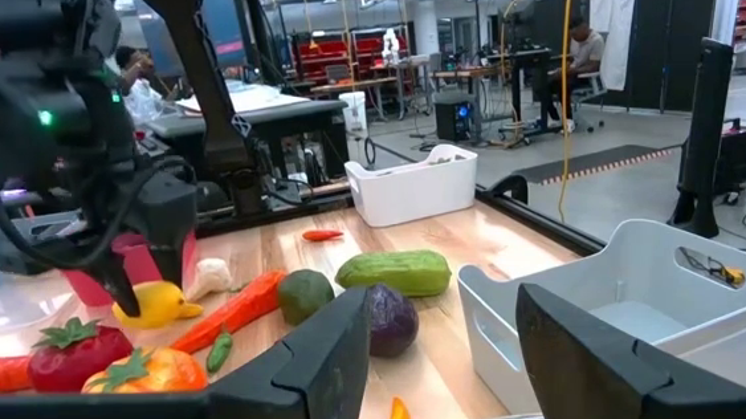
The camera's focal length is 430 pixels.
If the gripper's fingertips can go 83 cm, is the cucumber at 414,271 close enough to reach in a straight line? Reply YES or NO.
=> YES
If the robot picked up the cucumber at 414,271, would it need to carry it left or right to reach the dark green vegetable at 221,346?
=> left
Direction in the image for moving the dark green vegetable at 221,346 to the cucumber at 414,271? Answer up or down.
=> up
